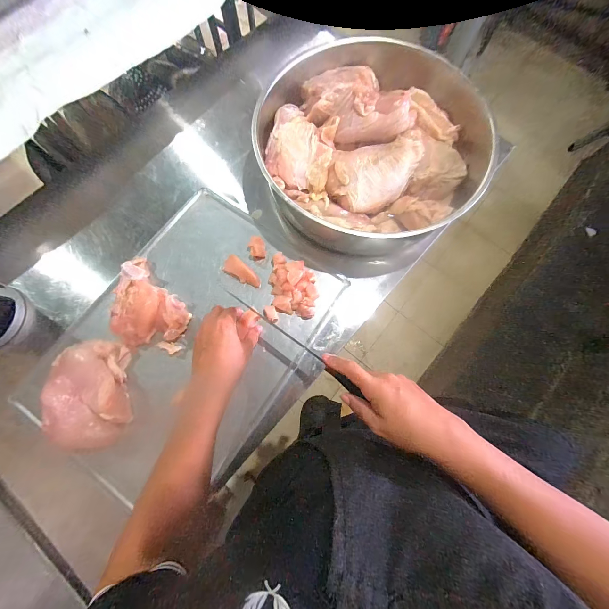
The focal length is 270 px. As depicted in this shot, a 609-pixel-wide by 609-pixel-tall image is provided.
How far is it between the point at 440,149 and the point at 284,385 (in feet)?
1.516

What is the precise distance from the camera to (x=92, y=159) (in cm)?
50.6

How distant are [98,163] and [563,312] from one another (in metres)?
1.552

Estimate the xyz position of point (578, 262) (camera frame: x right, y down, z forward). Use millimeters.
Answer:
(1079, -164, 1056)

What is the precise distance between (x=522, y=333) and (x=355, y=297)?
1.152m

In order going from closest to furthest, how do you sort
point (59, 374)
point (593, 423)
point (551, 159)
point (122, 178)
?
point (59, 374) < point (122, 178) < point (593, 423) < point (551, 159)

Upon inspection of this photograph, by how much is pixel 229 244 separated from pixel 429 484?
42.7 centimetres

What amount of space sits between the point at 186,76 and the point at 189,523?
0.790 m

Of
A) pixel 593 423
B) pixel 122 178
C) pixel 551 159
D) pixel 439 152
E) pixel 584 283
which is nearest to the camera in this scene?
pixel 439 152

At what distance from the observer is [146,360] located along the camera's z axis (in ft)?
1.372

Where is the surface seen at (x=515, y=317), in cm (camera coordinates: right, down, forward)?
(95.4, 6.1, 121.3)

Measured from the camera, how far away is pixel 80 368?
0.392 m

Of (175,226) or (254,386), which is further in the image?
(175,226)

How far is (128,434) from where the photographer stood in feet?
1.258

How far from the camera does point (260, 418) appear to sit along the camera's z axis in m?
0.399

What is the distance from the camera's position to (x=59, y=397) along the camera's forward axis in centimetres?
37.7

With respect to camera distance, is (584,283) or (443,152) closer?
(443,152)

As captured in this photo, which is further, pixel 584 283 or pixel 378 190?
pixel 584 283

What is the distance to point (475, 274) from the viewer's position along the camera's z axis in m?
1.273

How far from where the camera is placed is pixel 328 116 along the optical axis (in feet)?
1.494

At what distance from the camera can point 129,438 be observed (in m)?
0.384

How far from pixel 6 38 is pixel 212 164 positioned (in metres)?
0.375

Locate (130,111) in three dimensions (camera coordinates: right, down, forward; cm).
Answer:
(-34.1, -37.9, 52.7)
